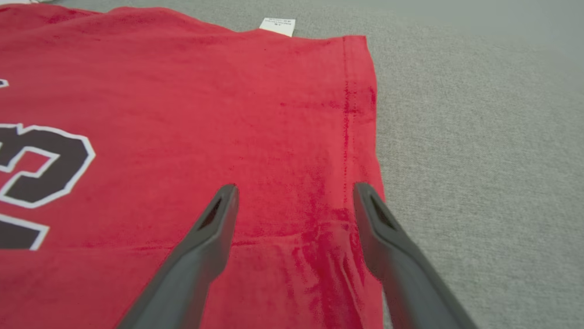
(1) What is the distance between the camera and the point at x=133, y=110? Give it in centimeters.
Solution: Its depth is about 16.3cm.
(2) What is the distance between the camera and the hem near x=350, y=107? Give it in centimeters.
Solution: Its depth is about 17.0cm.
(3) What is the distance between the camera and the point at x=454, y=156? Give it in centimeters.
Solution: Its depth is about 17.3cm.
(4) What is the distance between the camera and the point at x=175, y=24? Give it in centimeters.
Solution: Its depth is about 20.9cm.
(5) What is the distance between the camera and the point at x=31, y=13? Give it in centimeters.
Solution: Its depth is about 20.7cm.
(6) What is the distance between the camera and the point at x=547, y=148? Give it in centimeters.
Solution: Its depth is about 19.1cm.
